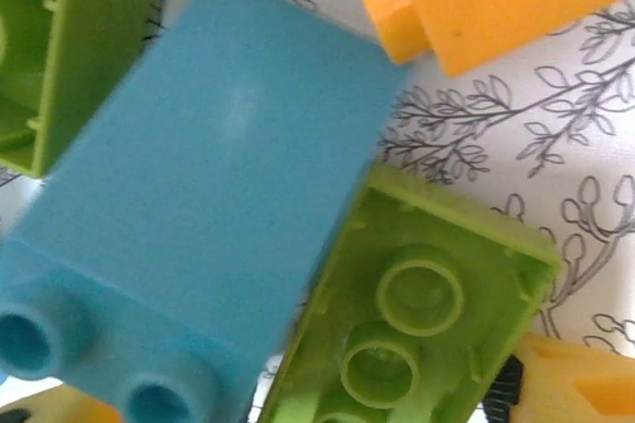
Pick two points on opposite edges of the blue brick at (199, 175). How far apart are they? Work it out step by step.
Real span ≈ 5.4 cm
Edge pixels: (94, 395), (283, 3)
Span in pixels = √((283 - 94)² + (395 - 3)²) = 435 px
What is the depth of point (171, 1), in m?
0.08
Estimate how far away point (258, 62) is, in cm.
6.5
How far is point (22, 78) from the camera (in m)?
0.08
